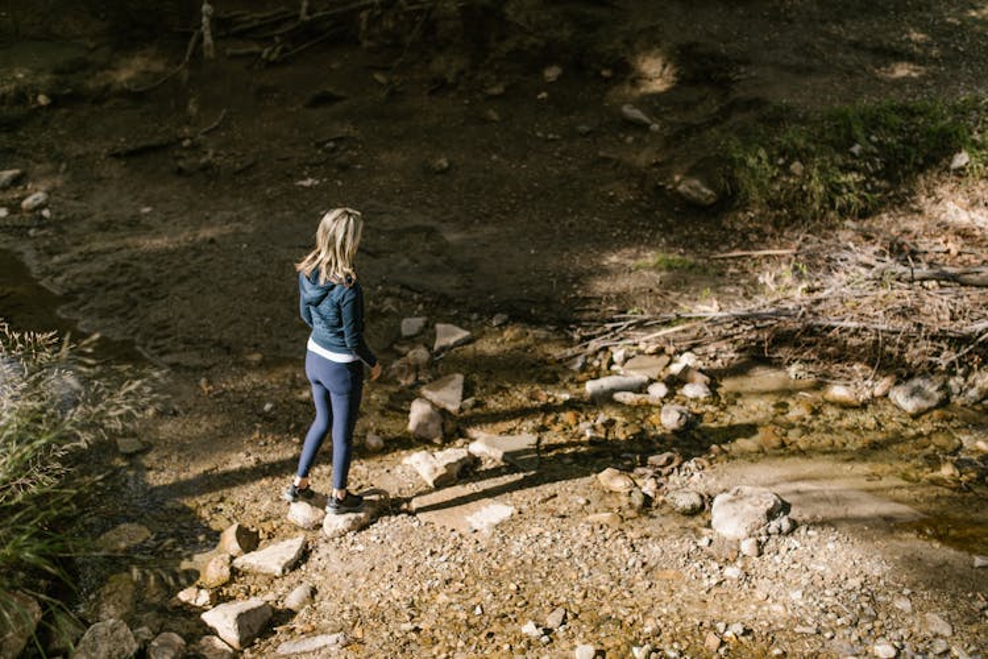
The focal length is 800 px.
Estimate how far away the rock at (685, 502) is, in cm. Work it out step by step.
Endpoints: (665, 501), (705, 501)
Real size ≈ 21.5 cm
Size in pixels = 705 − 665 = 40 px
Distance from the camera = focal length × real size ÷ size in pixels = 800 × 21.5 ÷ 40 = 430.0 cm
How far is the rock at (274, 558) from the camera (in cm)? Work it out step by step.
Endpoints: (234, 567), (307, 541)
Real size ≈ 38.1 cm
Size in pixels = √((307 − 234)² + (567 − 541)²) = 77 px
Distance from the camera = focal length × real size ÷ size in pixels = 800 × 38.1 ÷ 77 = 395.8 cm
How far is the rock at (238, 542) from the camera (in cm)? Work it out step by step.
Endpoints: (219, 539), (259, 539)
Real size ≈ 20.6 cm
Size in pixels = 259 − 219 = 40 px
Distance from the camera = focal length × real size ÷ size in pixels = 800 × 20.6 ÷ 40 = 412.0 cm
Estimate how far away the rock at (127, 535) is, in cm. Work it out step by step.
Endpoints: (97, 546), (148, 528)
Real size ≈ 27.9 cm
Size in pixels = √((148 − 97)² + (546 − 528)²) = 54 px
Distance from the camera = focal length × real size ÷ size in pixels = 800 × 27.9 ÷ 54 = 413.3 cm
